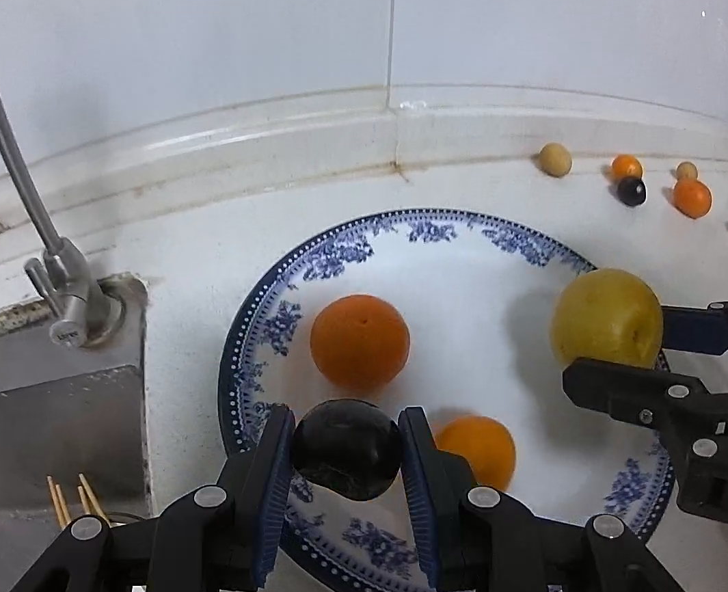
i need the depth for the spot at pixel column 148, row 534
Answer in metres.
0.067
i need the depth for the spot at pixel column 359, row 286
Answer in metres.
0.214
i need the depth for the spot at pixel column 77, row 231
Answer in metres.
0.245
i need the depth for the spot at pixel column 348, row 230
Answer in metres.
0.234
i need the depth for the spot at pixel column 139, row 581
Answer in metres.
0.061
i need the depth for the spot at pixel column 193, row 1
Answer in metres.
0.186
